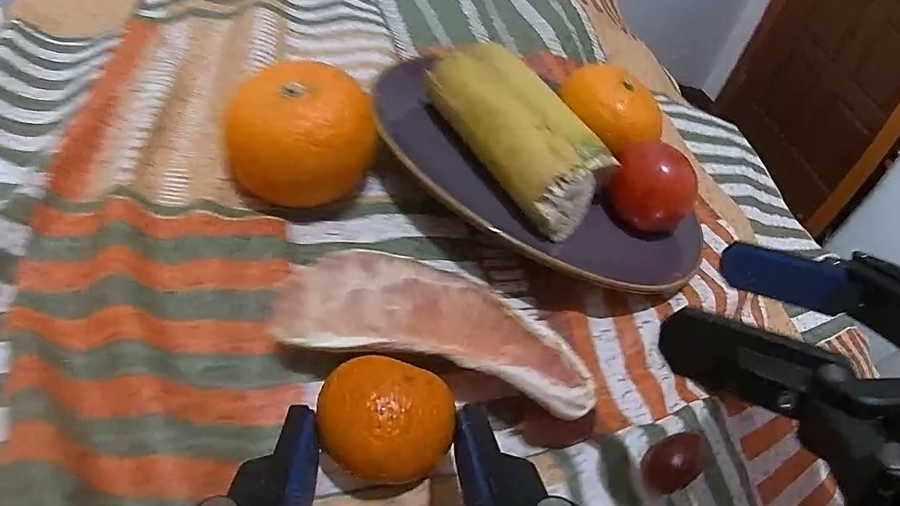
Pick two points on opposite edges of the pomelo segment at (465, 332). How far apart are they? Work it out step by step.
True size ≈ 10.1 cm
Edge pixels: (282, 285), (584, 364)
Size in the image = √((584 - 282)² + (364 - 285)²) = 312 px
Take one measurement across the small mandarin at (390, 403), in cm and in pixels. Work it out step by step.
True size ≈ 3.0 cm
Edge pixels: (362, 480), (406, 362)
Size in the image = √((406 - 362)² + (480 - 362)²) = 126 px
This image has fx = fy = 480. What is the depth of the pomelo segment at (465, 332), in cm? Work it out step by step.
Depth = focal length · true size / size in the image = 480 · 10.1 / 312 = 15.5 cm
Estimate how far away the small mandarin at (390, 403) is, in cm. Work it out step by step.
Depth = focal length · true size / size in the image = 480 · 3.0 / 126 = 11.4 cm
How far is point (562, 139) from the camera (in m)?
0.189
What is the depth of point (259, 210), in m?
0.183
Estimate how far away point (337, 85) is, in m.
0.171
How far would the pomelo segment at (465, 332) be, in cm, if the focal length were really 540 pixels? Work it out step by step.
Depth = focal length · true size / size in the image = 540 · 10.1 / 312 = 17.5 cm
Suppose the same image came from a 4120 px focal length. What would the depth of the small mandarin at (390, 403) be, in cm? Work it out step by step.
Depth = focal length · true size / size in the image = 4120 · 3.0 / 126 = 98.1 cm
